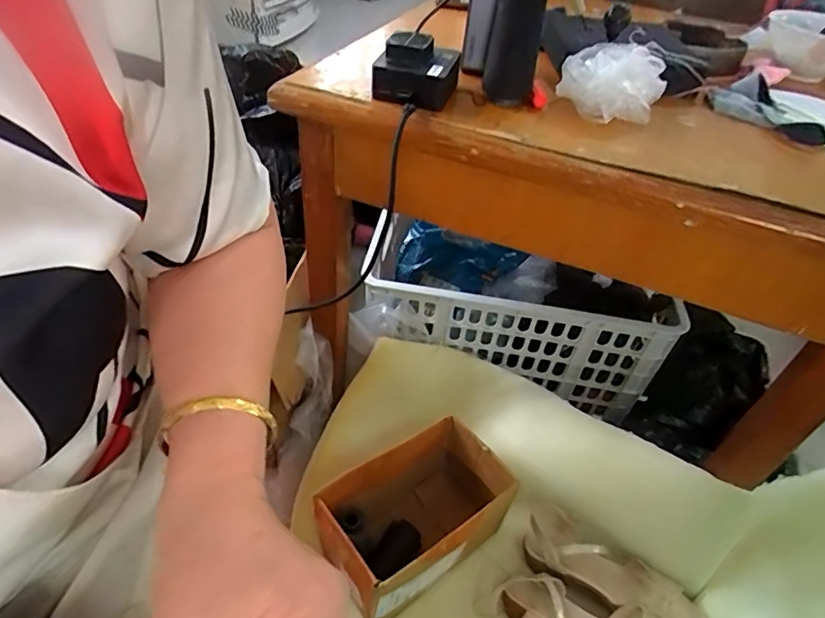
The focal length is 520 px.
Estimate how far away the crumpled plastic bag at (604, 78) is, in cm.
51.0
